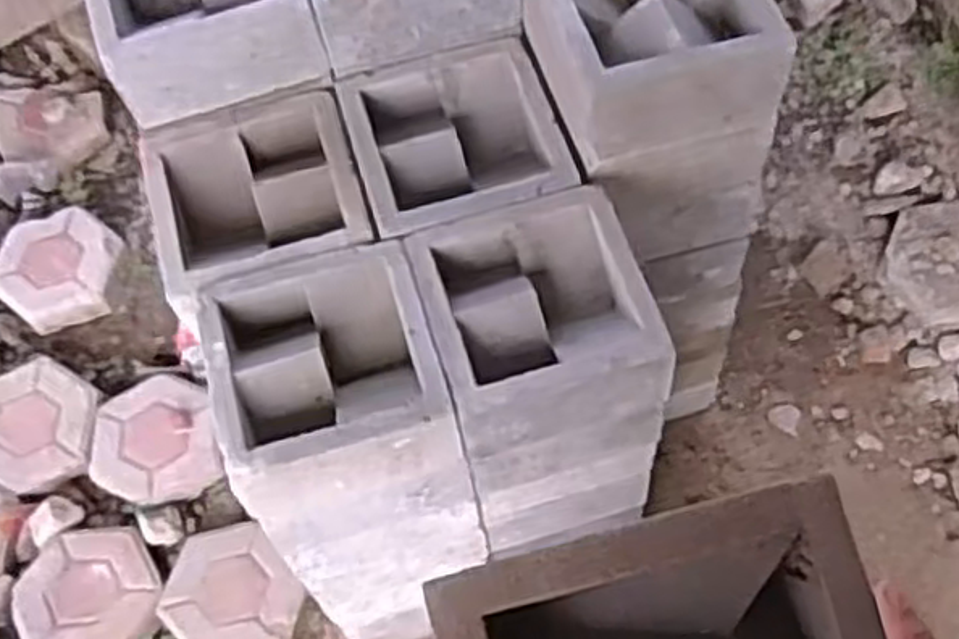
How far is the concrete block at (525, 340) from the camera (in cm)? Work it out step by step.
Edges: (528, 202), (604, 452)
Actual size ≈ 24.8 cm
Size in the image = sqrt((604 - 528)^2 + (452 - 202)^2) = 261 px
Focal length ≈ 1040 px
Depth = focal length * actual size / size in the image = 1040 * 24.8 / 261 = 98.8 cm
